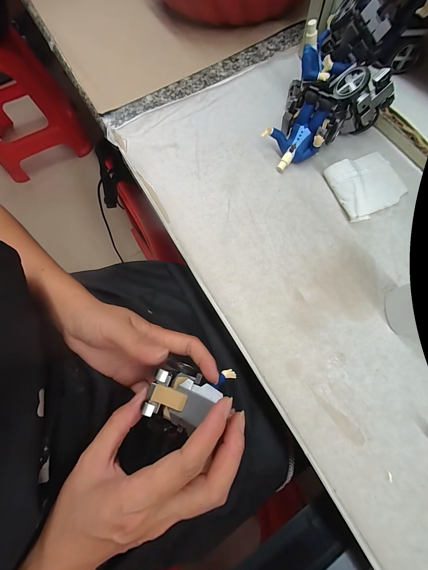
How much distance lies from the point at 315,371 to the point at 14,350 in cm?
20.2

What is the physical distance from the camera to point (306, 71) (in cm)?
22.6

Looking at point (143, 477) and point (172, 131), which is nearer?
point (143, 477)

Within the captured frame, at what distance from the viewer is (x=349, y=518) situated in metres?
0.157

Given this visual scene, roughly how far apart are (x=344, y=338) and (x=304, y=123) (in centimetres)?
19.0

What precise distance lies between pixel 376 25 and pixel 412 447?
0.324 m

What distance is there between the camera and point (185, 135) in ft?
0.852

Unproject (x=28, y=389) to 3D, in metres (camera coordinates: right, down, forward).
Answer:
(-0.114, 0.065, 0.151)

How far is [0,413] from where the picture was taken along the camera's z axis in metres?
0.133

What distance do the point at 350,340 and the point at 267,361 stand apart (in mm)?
66

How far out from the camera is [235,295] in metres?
0.202

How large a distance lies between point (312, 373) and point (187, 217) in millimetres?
167

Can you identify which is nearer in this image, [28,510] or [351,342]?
[28,510]

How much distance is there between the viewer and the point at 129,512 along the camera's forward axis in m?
0.131

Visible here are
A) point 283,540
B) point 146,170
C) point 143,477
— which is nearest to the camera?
point 143,477

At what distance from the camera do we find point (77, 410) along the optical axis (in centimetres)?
19.6

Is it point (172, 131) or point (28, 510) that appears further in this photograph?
point (172, 131)

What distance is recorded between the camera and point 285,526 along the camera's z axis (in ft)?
1.128

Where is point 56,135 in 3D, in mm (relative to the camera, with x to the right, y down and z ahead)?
(-704, -665, 1093)

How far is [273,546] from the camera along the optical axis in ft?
1.114

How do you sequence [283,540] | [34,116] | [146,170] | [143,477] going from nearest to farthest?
1. [143,477]
2. [146,170]
3. [283,540]
4. [34,116]

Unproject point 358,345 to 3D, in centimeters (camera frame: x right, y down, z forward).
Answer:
(11.0, 4.6, 18.7)

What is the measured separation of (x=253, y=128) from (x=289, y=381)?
0.804 feet
